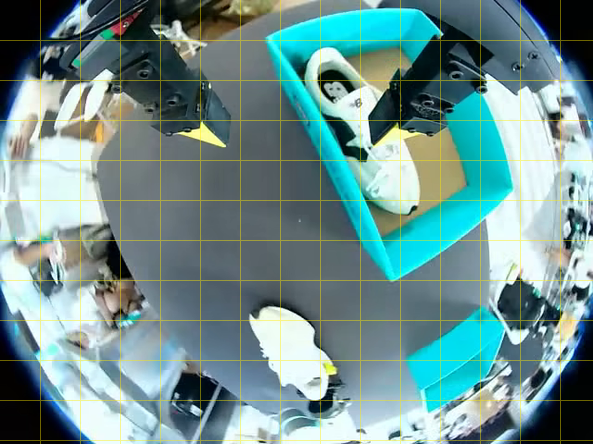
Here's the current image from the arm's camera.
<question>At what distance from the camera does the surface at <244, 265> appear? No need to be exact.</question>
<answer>approximately 388 mm</answer>
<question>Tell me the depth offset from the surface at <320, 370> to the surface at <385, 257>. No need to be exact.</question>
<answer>approximately -118 mm</answer>
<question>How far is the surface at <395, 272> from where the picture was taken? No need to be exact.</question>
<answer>approximately 228 mm</answer>
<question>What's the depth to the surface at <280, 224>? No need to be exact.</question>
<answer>approximately 366 mm</answer>
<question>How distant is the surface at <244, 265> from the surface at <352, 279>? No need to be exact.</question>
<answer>approximately 224 mm</answer>
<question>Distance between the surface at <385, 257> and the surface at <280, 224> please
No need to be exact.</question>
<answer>approximately 207 mm</answer>
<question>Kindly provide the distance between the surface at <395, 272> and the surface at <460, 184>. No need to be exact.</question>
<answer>approximately 283 mm</answer>
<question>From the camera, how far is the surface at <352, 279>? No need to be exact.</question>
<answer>approximately 374 mm</answer>
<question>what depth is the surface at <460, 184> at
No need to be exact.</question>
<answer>approximately 314 mm</answer>
